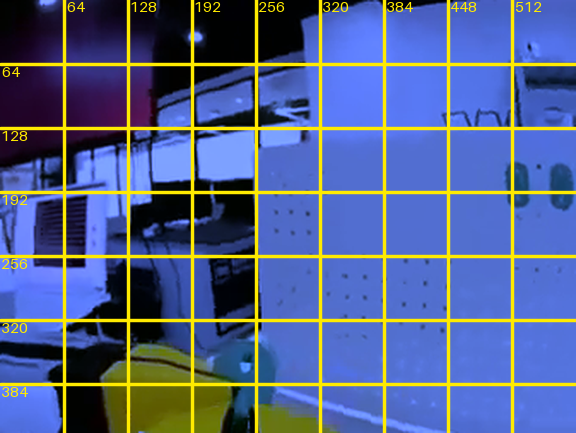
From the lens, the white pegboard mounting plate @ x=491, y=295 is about 341 mm away.
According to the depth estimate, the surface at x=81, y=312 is 585 mm from the camera.
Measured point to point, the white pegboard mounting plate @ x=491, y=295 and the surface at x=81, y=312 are 665 mm apart.
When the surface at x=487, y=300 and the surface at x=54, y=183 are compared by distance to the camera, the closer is the surface at x=487, y=300.
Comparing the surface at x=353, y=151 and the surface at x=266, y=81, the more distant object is the surface at x=266, y=81.
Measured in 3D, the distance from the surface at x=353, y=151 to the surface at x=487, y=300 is 231 mm.
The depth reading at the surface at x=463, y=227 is 355 mm.
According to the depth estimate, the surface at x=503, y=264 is 332 mm from the camera.
